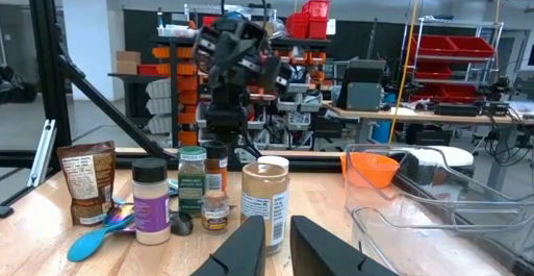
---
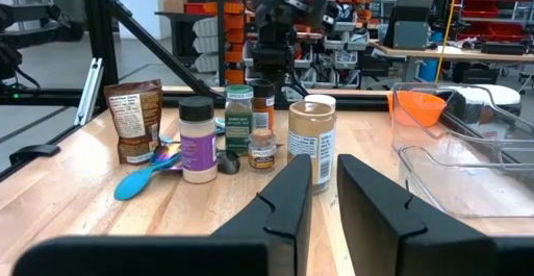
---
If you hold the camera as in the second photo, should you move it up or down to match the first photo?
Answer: up
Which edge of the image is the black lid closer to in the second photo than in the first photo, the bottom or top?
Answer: top
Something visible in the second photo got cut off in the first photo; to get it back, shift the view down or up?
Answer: down
